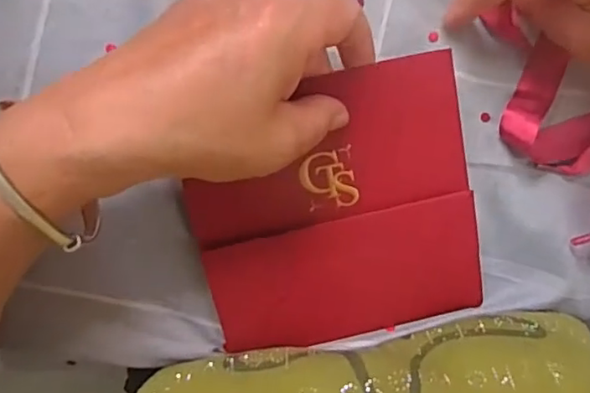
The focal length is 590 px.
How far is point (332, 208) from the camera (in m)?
0.289
